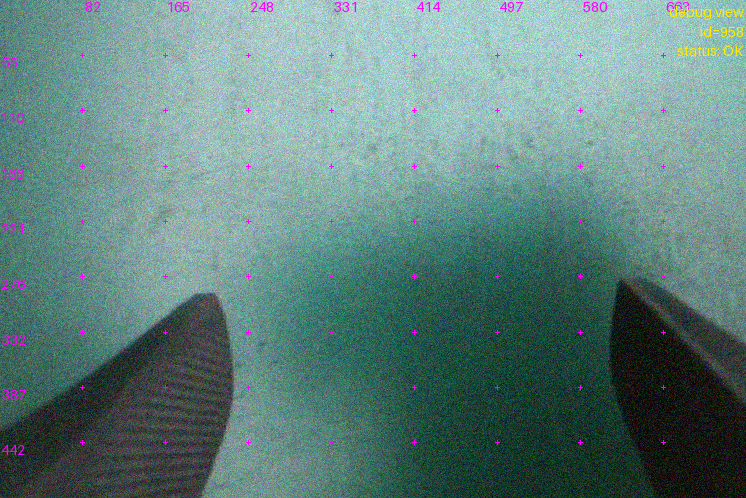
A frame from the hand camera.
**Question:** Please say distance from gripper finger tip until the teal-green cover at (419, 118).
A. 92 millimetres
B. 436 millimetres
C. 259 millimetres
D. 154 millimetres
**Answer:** C.

